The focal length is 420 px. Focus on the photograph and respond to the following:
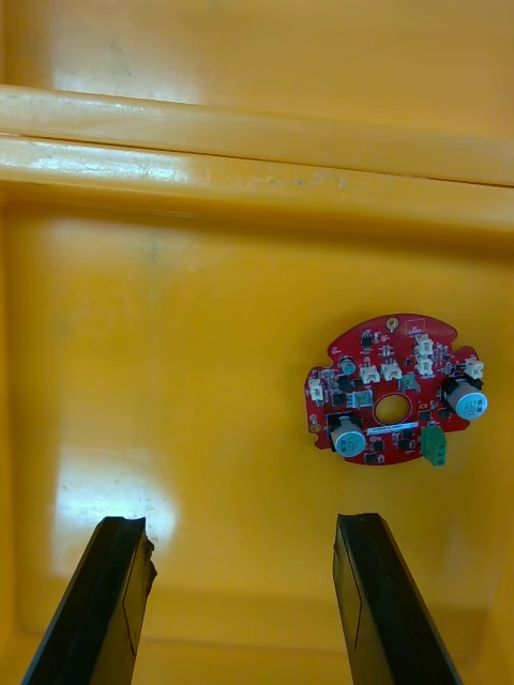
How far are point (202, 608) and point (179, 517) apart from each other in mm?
68

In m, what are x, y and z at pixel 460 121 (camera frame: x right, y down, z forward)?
(0.102, -0.100, 0.198)

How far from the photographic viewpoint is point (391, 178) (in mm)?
153

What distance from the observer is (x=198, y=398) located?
0.746ft

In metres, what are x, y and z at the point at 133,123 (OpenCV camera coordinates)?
(-0.039, -0.073, 0.145)

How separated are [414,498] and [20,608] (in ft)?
0.820

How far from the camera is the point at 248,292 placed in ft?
0.703

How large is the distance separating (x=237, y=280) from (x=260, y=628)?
0.728 feet

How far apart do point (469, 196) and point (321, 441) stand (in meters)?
0.139

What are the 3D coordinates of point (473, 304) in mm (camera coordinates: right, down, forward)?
(118, -14, 217)

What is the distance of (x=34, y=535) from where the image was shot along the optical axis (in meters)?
0.246

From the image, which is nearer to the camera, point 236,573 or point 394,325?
point 394,325

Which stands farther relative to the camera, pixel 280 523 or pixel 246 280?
pixel 280 523

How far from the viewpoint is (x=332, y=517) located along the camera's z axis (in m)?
0.247

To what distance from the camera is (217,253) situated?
209mm

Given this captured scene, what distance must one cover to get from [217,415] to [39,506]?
0.392 feet

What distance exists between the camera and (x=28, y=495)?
0.239m

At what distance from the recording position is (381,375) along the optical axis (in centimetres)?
21.5

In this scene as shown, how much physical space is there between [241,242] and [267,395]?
8.2 centimetres

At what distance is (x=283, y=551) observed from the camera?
0.826 feet

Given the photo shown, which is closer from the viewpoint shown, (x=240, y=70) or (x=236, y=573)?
(x=240, y=70)
